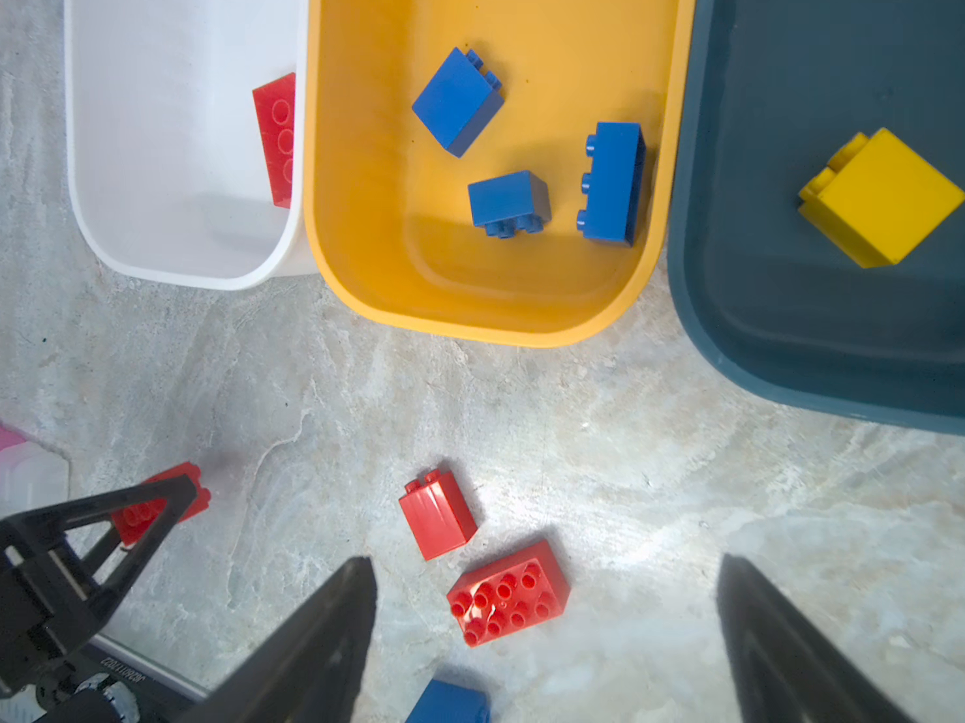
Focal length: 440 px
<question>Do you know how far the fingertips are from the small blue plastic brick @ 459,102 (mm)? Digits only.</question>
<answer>215</answer>
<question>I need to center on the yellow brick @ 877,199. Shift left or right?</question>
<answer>right</answer>
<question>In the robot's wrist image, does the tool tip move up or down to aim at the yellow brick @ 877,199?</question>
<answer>up</answer>
